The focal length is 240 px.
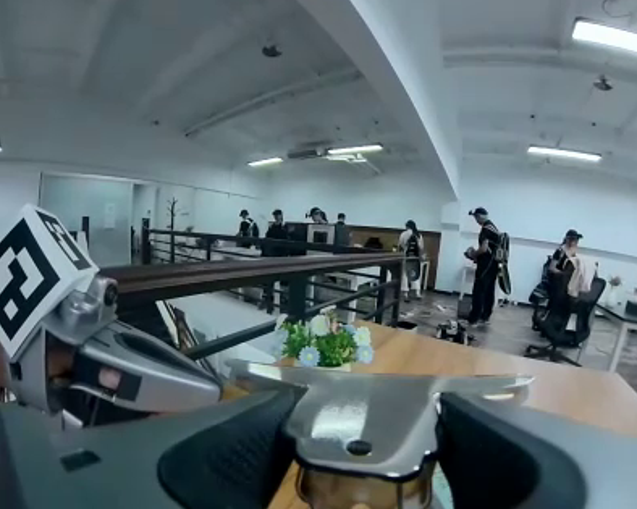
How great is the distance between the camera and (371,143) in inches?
186.20

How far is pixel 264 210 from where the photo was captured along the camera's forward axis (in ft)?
20.210

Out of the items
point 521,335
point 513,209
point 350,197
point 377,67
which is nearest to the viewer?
point 377,67

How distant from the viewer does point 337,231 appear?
2.831 metres

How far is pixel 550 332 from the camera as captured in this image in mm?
1553

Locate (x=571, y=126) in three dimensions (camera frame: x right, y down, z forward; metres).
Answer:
(3.986, -2.287, 2.455)

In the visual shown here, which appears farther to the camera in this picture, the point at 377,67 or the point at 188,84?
the point at 188,84

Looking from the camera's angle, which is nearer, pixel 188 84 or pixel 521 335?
pixel 521 335

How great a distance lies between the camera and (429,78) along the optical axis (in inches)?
77.96

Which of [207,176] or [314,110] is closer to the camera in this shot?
[314,110]

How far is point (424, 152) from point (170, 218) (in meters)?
5.263

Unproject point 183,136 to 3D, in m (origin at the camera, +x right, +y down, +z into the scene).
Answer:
(-3.172, -2.715, 5.238)

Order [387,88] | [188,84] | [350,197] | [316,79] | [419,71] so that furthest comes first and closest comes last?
[350,197] → [188,84] → [316,79] → [419,71] → [387,88]

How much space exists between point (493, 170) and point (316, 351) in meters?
5.737

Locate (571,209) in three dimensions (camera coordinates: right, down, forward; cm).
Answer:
(496.9, -106.7, 326.6)

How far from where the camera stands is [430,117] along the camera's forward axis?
2095 mm

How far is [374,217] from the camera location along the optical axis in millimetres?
5576

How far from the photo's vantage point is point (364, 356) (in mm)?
411

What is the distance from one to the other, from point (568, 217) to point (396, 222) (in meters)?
3.753

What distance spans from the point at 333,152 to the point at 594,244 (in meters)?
5.736

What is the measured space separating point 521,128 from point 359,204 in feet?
12.255

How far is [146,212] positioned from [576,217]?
8891 millimetres

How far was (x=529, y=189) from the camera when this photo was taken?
151.01 inches
